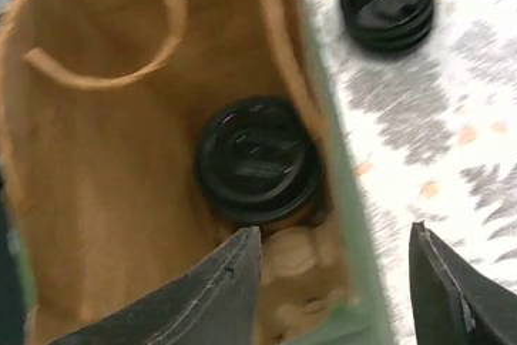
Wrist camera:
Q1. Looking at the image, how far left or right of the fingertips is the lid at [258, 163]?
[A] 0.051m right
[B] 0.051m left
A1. [B]

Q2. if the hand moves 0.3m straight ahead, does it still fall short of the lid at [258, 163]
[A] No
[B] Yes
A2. [A]

